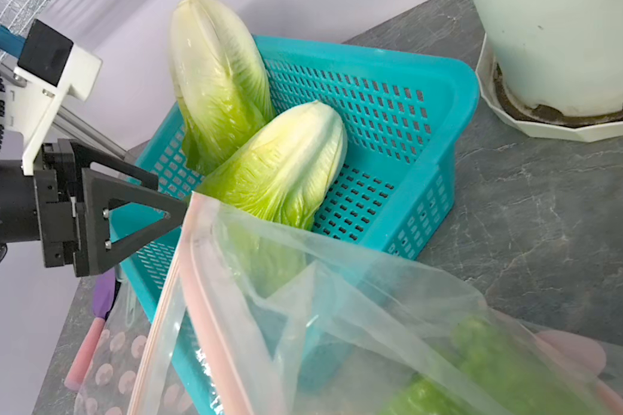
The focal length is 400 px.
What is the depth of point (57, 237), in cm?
25.9
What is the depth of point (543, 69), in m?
0.263
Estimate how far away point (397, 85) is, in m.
0.284
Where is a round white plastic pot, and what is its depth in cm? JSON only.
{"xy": [611, 12], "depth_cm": 20.5}
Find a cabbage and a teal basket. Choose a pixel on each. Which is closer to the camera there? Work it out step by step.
Cabbage: at (217, 62), depth ≈ 39.2 cm
Teal basket: at (404, 100), depth ≈ 29.0 cm
Compare the depths: 29.0 < 39.2
Closer to the camera: teal basket
